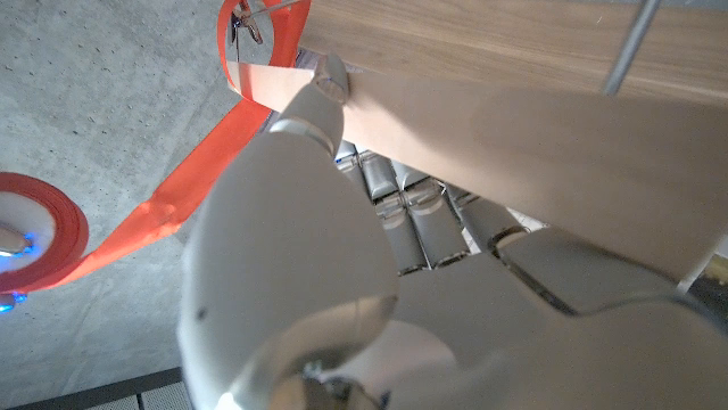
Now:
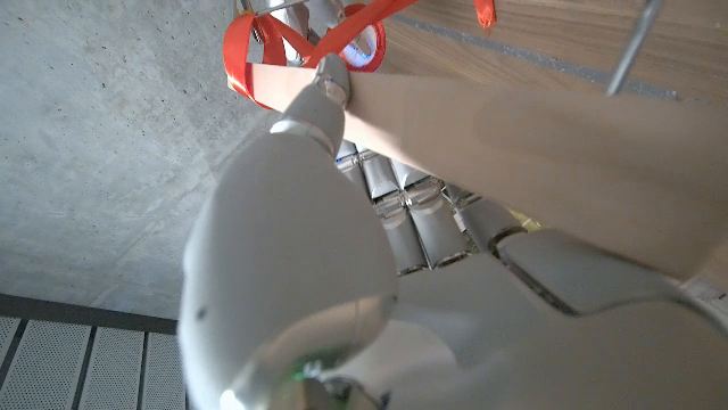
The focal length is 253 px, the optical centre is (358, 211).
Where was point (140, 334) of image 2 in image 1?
[132, 398]
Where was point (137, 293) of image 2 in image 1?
[111, 361]
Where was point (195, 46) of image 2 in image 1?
[65, 76]
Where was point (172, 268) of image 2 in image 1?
[141, 321]
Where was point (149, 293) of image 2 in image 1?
[126, 355]
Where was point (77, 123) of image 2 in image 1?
out of view
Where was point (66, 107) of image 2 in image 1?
out of view
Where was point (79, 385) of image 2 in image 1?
out of view
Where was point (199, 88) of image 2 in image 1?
[92, 123]
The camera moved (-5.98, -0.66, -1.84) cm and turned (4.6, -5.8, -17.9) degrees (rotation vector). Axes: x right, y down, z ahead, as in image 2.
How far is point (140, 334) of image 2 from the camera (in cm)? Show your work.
Same point in image 1: (132, 398)
Lens distortion: small, but non-square pixels can throw off triangulation
Estimated depth ≈ 119.7 cm
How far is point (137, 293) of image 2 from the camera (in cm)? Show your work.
Same point in image 1: (111, 361)
Lens distortion: small, but non-square pixels can throw off triangulation
Estimated depth ≈ 116.4 cm
